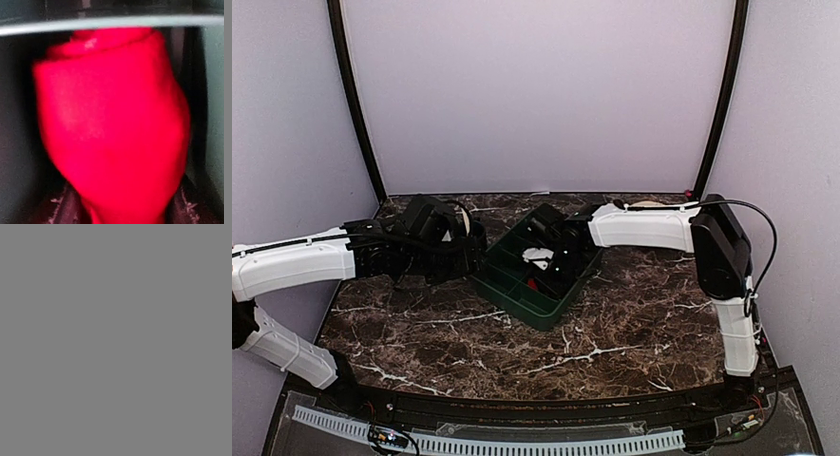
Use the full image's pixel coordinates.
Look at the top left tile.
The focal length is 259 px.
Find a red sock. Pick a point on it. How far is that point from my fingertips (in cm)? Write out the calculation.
Where the fingertips would meet: at (123, 183), depth ≈ 8.1 cm
Red sock: at (113, 136), depth ≈ 6.2 cm
Ahead = object depth - fingertip depth = 6.2 - 8.1 = -1.9 cm
Right of the fingertips ≈ -0.3 cm
Down from the fingertips ≈ -1.9 cm
Distance = sqrt(ahead^2 + right^2 + down^2) = sqrt((-1.9)^2 + (-0.3)^2 + (-1.9)^2) = 2.7 cm
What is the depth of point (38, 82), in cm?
6.5
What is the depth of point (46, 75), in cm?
6.3
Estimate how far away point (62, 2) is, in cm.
9.7
